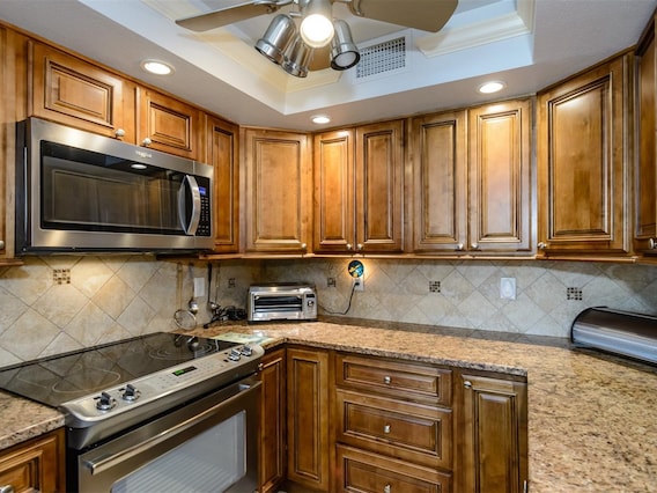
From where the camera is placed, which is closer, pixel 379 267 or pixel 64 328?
pixel 64 328

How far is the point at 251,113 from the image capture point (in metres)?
2.22

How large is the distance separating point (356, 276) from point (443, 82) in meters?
1.38

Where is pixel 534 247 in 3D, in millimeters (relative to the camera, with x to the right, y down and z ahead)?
(1040, 3, 1942)

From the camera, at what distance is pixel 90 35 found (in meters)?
1.40

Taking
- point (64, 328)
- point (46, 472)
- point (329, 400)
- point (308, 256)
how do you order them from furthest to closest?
point (308, 256) → point (329, 400) → point (64, 328) → point (46, 472)

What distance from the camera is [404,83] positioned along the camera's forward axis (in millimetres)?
1898

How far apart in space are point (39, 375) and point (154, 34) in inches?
55.0

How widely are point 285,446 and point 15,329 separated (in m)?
1.45

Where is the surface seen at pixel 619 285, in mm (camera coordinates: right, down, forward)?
(1501, 200, 1995)

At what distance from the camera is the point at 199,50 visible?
1.66m

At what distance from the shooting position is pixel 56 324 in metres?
1.71

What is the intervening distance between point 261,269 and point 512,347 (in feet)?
6.14

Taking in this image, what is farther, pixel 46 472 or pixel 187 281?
pixel 187 281

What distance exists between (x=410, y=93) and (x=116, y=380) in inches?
72.1

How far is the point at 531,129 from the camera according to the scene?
194cm

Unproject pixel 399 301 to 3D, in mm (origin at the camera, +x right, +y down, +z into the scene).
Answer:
(477, 369, 2577)

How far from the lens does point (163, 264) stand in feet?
7.31

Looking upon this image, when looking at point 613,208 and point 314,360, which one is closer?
point 613,208

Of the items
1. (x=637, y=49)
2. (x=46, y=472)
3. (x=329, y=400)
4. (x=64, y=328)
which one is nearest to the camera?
(x=46, y=472)

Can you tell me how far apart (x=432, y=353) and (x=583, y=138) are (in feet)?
3.87

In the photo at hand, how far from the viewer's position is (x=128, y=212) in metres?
1.62

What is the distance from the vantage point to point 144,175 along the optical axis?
66.7 inches
